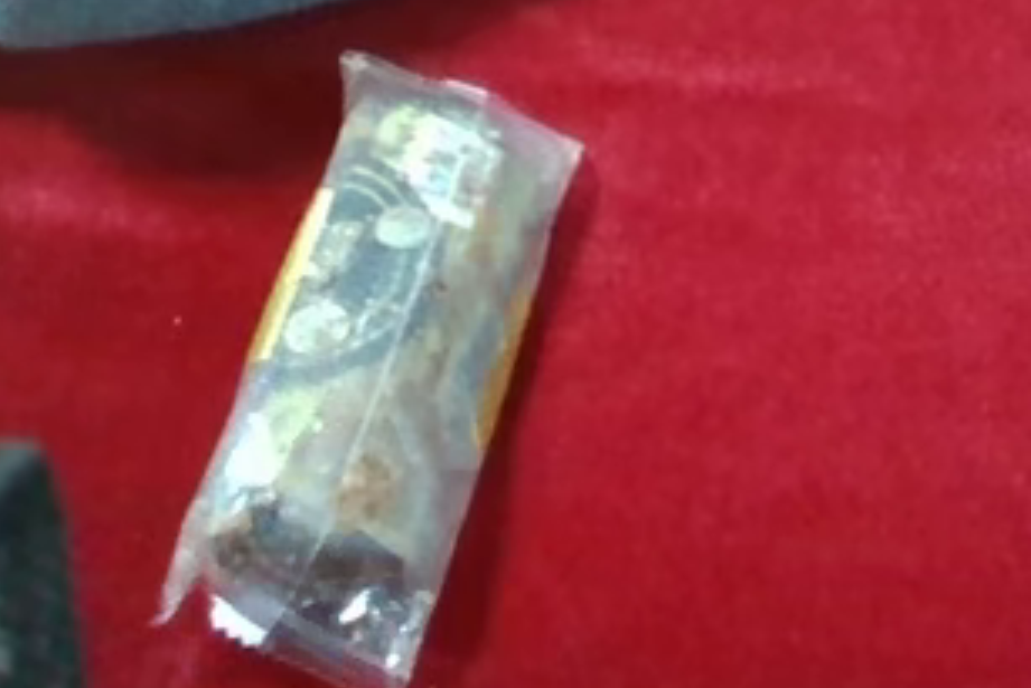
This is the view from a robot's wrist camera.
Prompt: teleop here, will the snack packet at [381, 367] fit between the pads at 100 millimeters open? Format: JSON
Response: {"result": true}

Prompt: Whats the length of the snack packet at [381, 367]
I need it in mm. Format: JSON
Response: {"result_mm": 133}

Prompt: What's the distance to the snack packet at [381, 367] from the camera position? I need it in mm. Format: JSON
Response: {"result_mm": 403}

